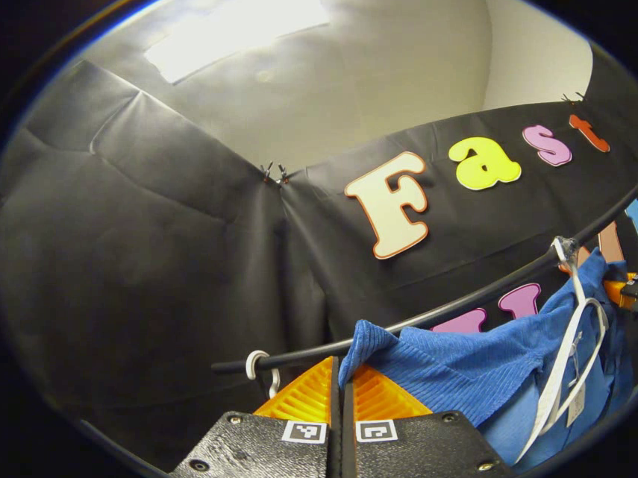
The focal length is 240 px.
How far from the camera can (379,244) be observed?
0.653 m

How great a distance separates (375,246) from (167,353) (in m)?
0.577

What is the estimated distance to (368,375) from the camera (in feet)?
0.351

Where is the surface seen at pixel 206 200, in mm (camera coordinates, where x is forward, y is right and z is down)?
(466, -243, -95)

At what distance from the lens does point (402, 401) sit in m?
0.079

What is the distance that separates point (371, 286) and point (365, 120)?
1612 millimetres

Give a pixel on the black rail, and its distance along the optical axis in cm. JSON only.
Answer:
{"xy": [462, 306], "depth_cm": 17.2}

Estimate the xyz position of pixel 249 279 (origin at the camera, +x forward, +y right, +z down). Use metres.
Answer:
(0.455, -0.139, 0.090)

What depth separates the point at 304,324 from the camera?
530 millimetres

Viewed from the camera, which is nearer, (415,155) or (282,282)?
(282,282)

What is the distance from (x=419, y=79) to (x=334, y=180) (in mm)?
1463

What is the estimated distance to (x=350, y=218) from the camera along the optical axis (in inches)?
28.46

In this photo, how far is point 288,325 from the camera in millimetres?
482

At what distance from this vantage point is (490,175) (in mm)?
569

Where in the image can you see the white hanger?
(566, 369)

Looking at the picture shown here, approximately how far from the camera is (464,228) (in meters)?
0.558

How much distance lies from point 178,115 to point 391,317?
830mm

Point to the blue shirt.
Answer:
[462,369]

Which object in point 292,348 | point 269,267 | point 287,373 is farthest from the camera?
point 269,267

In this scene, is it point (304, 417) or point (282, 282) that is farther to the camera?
point (282, 282)
